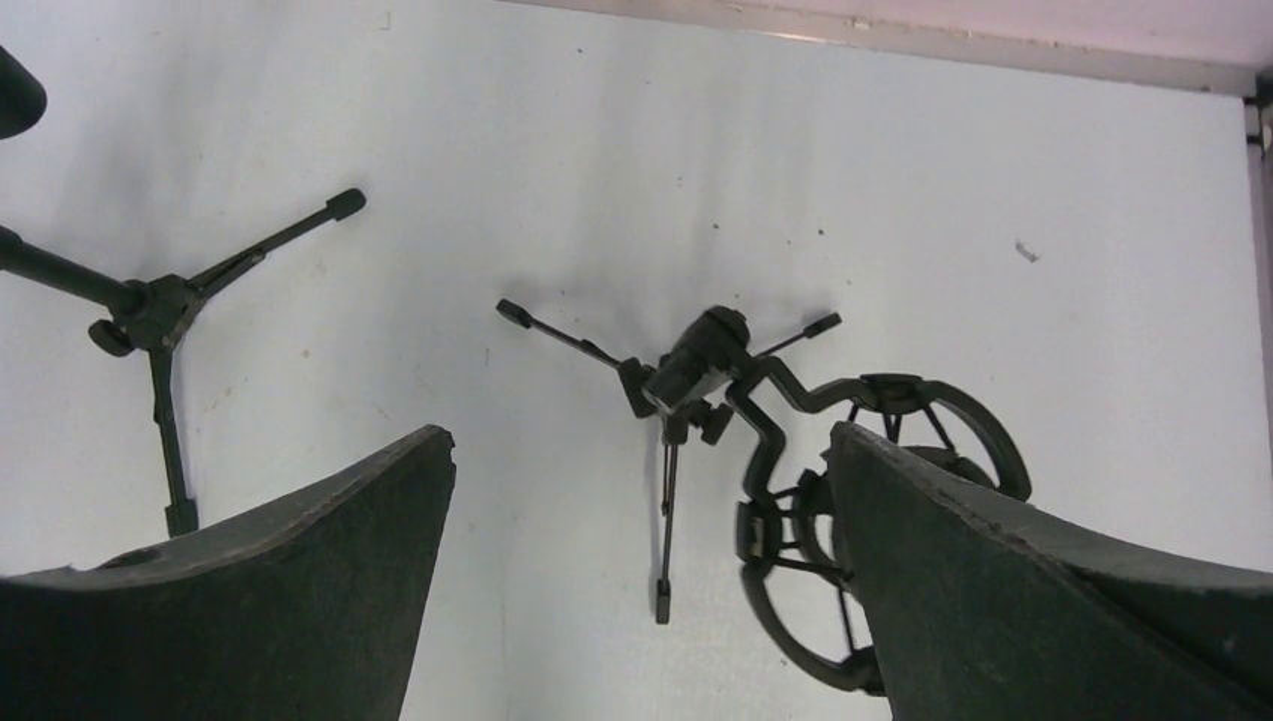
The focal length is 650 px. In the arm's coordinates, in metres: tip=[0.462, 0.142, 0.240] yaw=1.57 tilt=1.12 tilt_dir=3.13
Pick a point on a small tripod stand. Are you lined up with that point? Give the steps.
Small tripod stand: pixel (156, 307)
Going straight down, the gripper lands at: (634, 486)
Offset right in the image ≈ -0.249 m
Offset up in the image ≈ 0.087 m
Image right, in the arm's axes = (cos(yaw), sin(yaw)) = (cos(1.57), sin(1.57)) = (0.001, 1.000)
Image up, in the arm's axes = (-sin(yaw), cos(yaw)) = (-1.000, 0.001)
Move = offset right × image right + offset up × image up = -0.249 × (0.001, 1.000) + 0.087 × (-1.000, 0.001) = (-0.087, -0.249) m
New position = tip + move = (0.462, 0.142) + (-0.087, -0.249) = (0.375, -0.107) m
Length of the move = √((-0.087)² + (-0.249)²) = 0.264 m
Lined up (within 0.02 m)? 0.264 ≥ 0.02, so no
